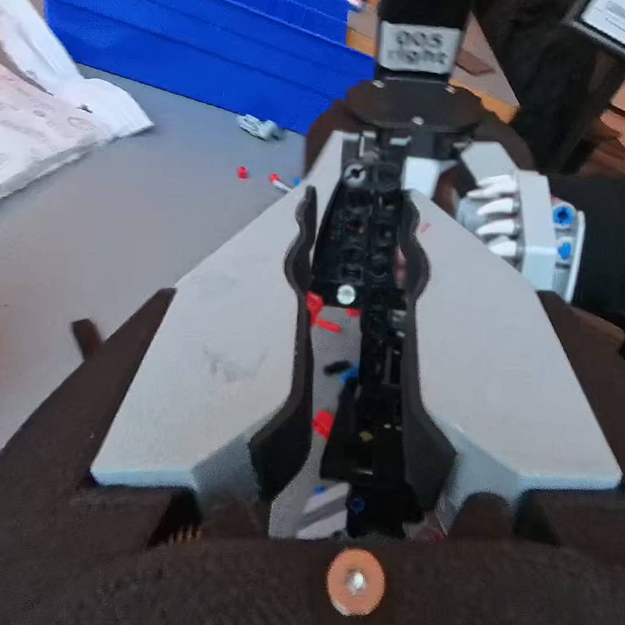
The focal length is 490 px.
**Guess how far the point at (x=328, y=169) is from the lens. (in meters) Roughly is fine.**
Its depth is about 0.21 metres.

**How far is it from the point at (x=316, y=2) over to the point at (x=559, y=185)? (in meters) Roughly is fine.**
The distance is about 0.37 metres.

**At what distance from the camera does the point at (x=56, y=92) appear? (in meters) Roughly is fine.**
The point at (x=56, y=92) sits about 0.38 metres away.

**Of the two, the point at (x=247, y=464) and the point at (x=316, y=2), which is closest to the camera?**
That would be the point at (x=247, y=464).

